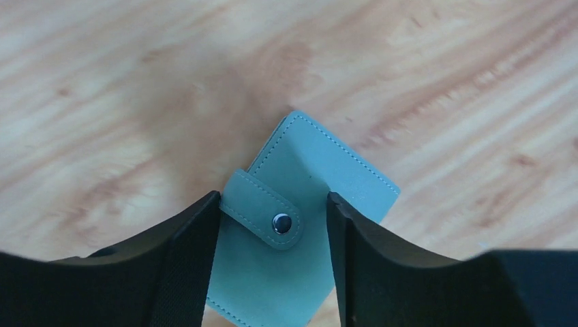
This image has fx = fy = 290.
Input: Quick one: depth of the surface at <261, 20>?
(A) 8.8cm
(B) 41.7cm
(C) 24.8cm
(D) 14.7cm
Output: (D) 14.7cm
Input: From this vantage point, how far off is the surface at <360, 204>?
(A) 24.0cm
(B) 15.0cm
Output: (B) 15.0cm
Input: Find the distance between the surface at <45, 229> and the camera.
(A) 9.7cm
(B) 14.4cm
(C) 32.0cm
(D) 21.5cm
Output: (B) 14.4cm
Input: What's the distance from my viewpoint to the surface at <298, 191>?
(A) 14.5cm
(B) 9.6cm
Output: (A) 14.5cm
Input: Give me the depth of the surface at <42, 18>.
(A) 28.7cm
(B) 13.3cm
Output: (B) 13.3cm
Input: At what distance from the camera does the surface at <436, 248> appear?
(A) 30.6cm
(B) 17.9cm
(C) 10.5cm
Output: (B) 17.9cm
